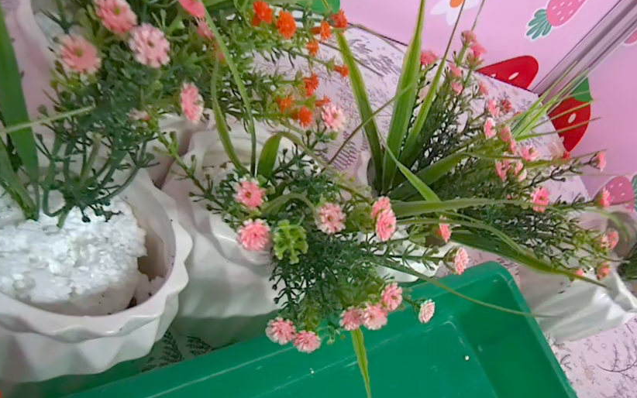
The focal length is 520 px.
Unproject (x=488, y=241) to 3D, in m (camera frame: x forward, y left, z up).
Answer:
(0.288, -0.098, -0.023)

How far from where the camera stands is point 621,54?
0.732 metres

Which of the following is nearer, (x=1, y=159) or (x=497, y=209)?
(x=1, y=159)

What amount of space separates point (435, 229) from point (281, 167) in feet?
0.219

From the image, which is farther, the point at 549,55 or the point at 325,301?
the point at 549,55

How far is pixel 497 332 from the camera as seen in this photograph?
0.380 meters

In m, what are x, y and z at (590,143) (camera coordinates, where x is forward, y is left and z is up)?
(0.763, -0.417, 0.083)

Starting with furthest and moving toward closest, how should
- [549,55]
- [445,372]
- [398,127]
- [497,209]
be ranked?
[549,55] > [445,372] > [398,127] > [497,209]

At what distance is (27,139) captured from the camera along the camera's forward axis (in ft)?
0.663

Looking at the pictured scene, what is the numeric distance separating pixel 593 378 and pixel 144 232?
42.0 cm

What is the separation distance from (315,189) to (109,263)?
0.091 metres

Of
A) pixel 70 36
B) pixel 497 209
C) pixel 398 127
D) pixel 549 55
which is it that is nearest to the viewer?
pixel 70 36

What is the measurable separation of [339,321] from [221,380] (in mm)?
76

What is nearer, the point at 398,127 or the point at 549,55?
the point at 398,127

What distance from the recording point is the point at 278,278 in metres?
0.204

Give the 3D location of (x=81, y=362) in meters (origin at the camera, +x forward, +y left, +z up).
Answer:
(0.210, 0.085, -0.059)

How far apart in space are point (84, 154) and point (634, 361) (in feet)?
1.793

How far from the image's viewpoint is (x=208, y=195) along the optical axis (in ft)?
0.786

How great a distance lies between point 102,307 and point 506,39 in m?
0.629

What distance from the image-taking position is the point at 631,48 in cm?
72.2

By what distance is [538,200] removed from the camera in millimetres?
244

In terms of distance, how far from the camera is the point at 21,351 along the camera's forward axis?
20.2 cm

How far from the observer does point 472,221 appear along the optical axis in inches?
10.66
